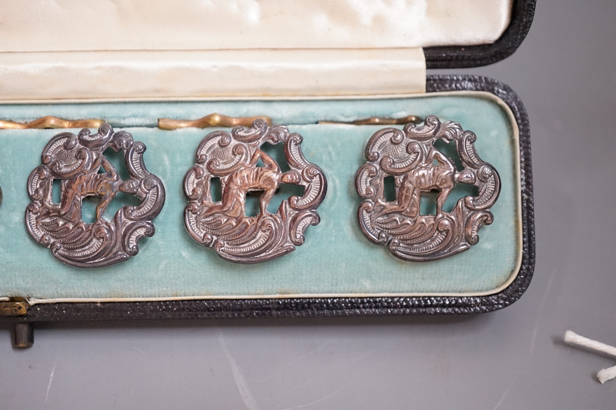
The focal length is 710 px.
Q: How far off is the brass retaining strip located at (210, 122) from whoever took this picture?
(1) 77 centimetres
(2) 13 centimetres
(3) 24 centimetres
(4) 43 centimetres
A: 2
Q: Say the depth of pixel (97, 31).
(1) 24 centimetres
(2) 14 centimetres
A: 2
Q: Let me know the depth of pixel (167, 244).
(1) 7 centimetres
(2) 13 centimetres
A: 2
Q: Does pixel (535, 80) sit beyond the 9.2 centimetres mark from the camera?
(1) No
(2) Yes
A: 2
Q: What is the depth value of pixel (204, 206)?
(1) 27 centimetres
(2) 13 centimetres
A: 2
